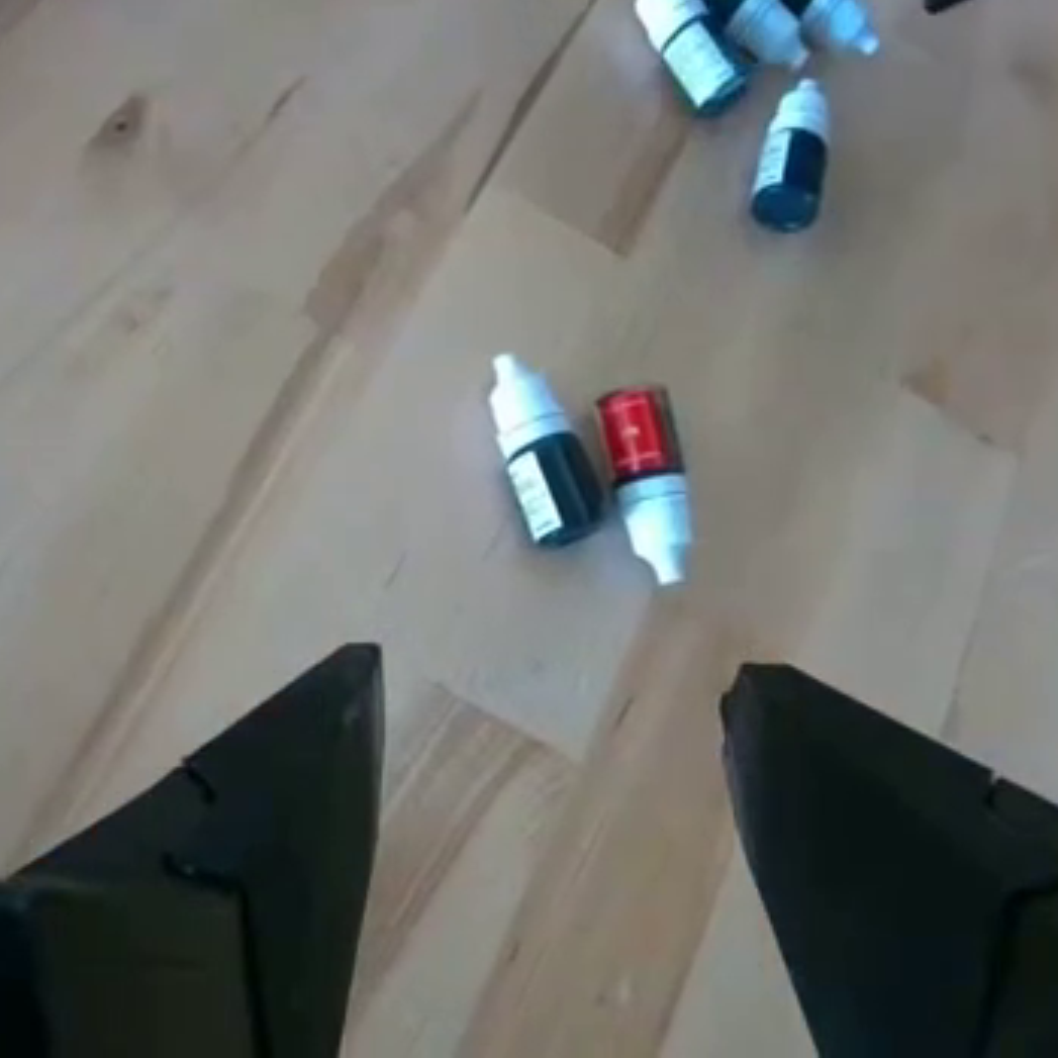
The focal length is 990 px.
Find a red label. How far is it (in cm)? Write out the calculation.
Position in the image: (638, 422)
Edge pixels: (630, 389), (648, 475)
Apparent size = sqrt((648 - 630)**2 + (475 - 389)**2) = 88 px
Real size ~ 2.3 cm
Depth = focal length * real size / apparent size = 990 * 2.3 / 88 = 25.9 cm
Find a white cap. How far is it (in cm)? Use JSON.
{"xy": [765, 37], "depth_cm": 30.6}
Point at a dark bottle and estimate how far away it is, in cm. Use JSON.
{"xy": [550, 471], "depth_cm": 24.7}
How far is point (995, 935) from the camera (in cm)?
6.2
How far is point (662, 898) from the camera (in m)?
0.246
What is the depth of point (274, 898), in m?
0.063
